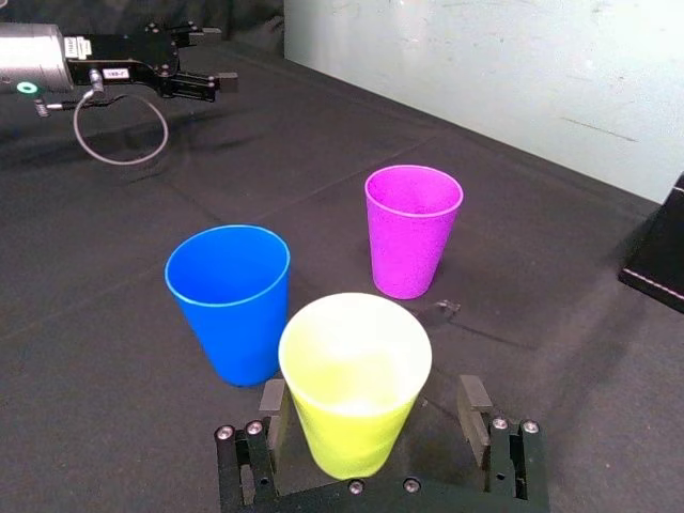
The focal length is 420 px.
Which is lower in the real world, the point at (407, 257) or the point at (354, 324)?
point at (407, 257)
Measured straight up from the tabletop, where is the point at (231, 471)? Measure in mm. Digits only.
95
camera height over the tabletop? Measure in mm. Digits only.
226
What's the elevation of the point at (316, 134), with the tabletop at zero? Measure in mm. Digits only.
0
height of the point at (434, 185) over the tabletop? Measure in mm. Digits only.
70
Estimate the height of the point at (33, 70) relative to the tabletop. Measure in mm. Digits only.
108
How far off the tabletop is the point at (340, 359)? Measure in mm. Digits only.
51
